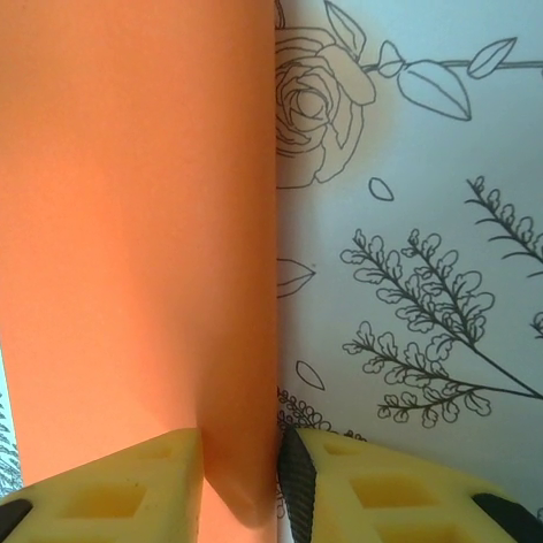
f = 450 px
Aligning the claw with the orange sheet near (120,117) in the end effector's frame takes 0.03 m left and 0.06 m up.
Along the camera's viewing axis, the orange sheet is 0.09 m out.
